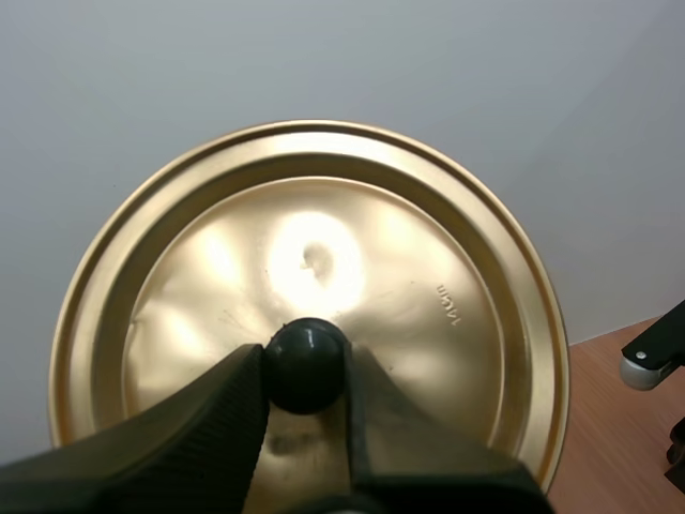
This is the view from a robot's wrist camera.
(1) Report the depth value at the surface at (533, 48).
Solution: 37.8 cm
(2) From the camera, how far is the surface at (550, 45)?
Solution: 38.1 cm
(3) Estimate the camera's range to the surface at (33, 89).
Solution: 31.7 cm
(4) Between the surface at (634, 261) and the surface at (9, 306), which is nearer the lens?
Solution: the surface at (9, 306)
(5) how about the surface at (30, 214), is it farther than 50 cm from the camera
Write 1 for yes and 0 for no.
Solution: 0
(6) Range to the surface at (605, 132)?
Solution: 43.3 cm
